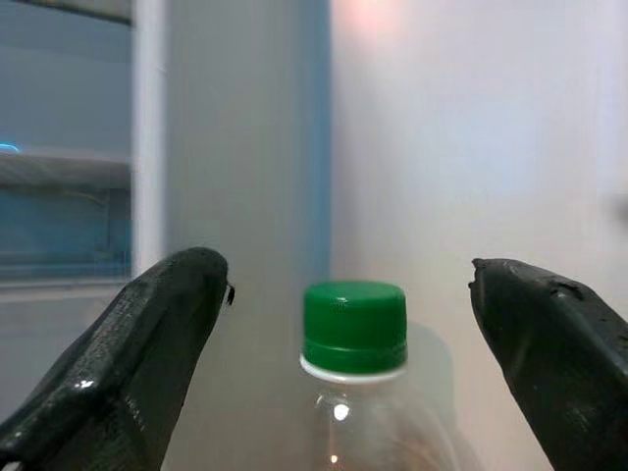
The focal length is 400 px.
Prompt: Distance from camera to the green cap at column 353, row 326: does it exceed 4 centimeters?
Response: yes

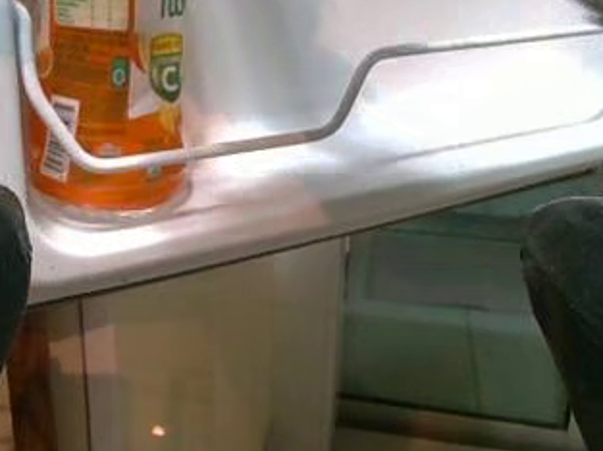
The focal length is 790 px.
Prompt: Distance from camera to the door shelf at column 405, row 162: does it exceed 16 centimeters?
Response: yes

